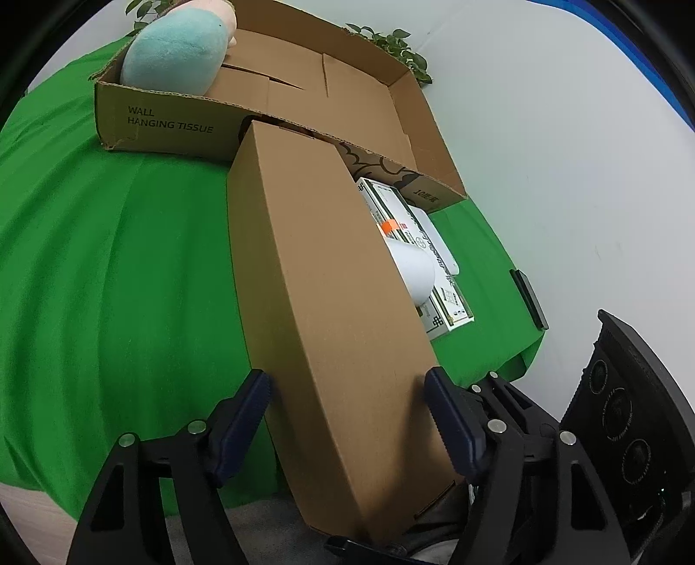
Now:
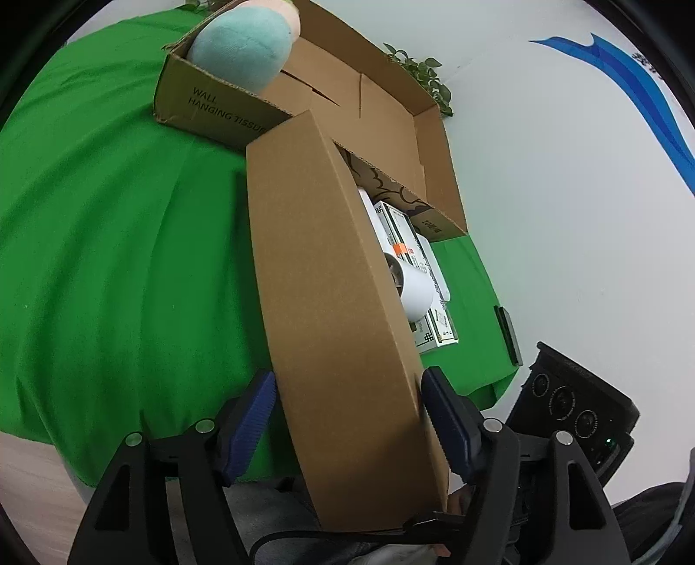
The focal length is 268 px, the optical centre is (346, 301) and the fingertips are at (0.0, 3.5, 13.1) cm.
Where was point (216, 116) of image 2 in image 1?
[159, 129]
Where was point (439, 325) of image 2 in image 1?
[449, 305]
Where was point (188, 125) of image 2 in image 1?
[135, 146]
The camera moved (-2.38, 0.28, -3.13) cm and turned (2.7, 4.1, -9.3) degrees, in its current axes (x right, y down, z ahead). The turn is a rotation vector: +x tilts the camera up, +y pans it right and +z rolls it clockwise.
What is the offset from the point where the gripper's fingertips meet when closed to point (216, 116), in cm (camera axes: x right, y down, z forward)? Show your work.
In image 1: (159, 129)
Lens distortion: too large to triangulate
Depth by eye ≈ 16.5 cm
Right of the camera ≈ -10.9 cm
Down from the camera ≈ -15.5 cm
Offset = (right, down, depth) − fingertips = (-10.9, -15.5, 16.5) − (0.0, 3.5, 13.1) = (-10.9, -19.0, 3.4) cm
Between the fingers? no
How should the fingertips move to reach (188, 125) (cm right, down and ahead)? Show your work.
In image 1: (135, 146)
Lens distortion: too large to triangulate
Depth by eye ≈ 16.6 cm
Right of the camera ≈ -13.9 cm
Down from the camera ≈ -15.4 cm
Offset = (right, down, depth) − fingertips = (-13.9, -15.4, 16.6) − (0.0, 3.5, 13.1) = (-13.9, -18.9, 3.5) cm
Between the fingers? no
